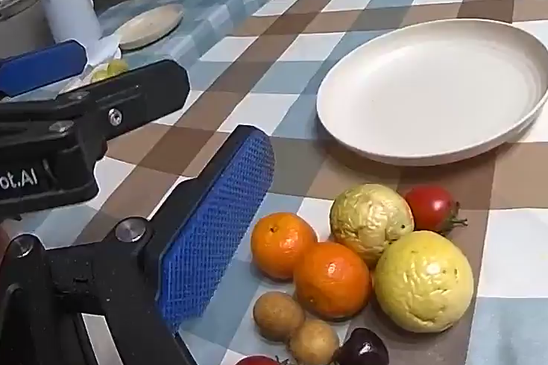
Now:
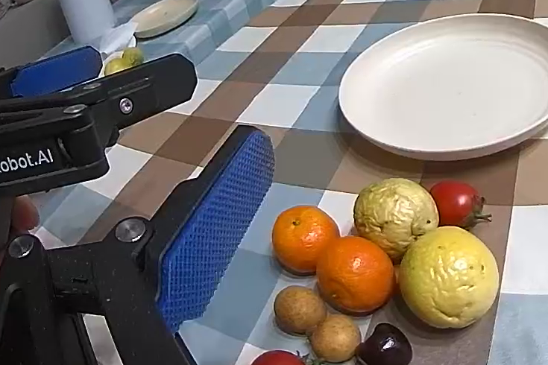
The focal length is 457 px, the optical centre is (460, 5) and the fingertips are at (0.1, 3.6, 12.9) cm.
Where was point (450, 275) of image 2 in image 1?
[423, 279]
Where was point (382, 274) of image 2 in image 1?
[358, 279]
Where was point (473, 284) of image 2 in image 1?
[446, 288]
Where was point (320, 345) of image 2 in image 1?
[299, 350]
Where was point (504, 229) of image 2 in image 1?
[480, 232]
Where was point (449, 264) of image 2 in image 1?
[422, 268]
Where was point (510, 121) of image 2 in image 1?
[487, 125]
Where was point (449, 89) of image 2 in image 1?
[426, 95]
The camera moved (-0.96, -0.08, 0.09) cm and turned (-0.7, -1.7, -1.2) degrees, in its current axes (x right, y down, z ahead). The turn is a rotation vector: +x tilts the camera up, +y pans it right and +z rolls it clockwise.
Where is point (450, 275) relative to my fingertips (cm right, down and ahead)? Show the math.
Same point in image 1: (423, 279)
Lens distortion: too large to triangulate
Depth by eye ≈ 18.4 cm
Right of the camera ≈ -0.5 cm
Down from the camera ≈ 12.4 cm
Offset = (right, down, depth) - fingertips = (-0.5, 12.4, 18.4) - (0.1, 3.6, 12.9) = (-0.6, 8.8, 5.5) cm
Between the fingers? no
